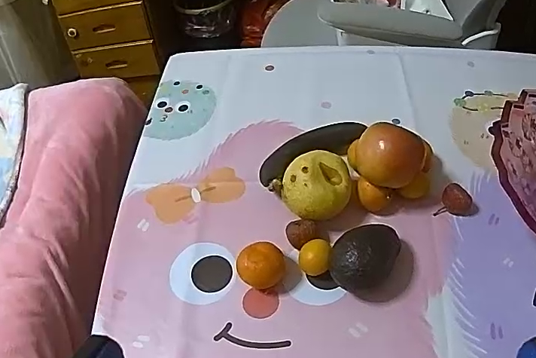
Would turning the camera left reduce the error in centring the red-orange apple?
[A] no
[B] yes
A

Would sliding the mandarin seen at [260, 265] rightward in the image start closing the horizontal gap to the red-orange apple?
[A] yes
[B] no
A

